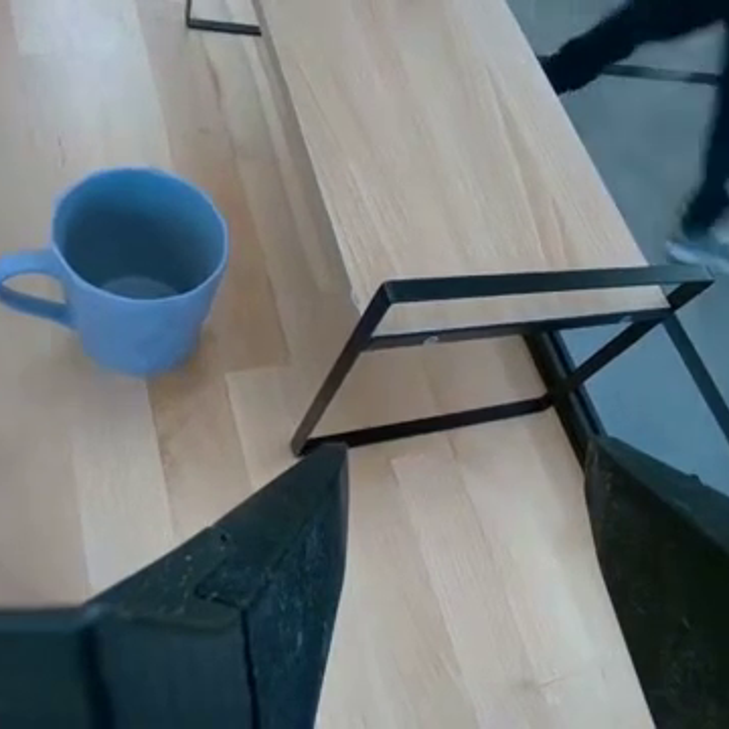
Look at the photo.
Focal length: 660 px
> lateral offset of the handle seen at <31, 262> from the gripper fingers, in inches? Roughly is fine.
left: 8 in
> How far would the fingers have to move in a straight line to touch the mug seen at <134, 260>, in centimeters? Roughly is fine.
35 cm
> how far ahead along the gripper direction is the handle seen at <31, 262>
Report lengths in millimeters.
223 mm
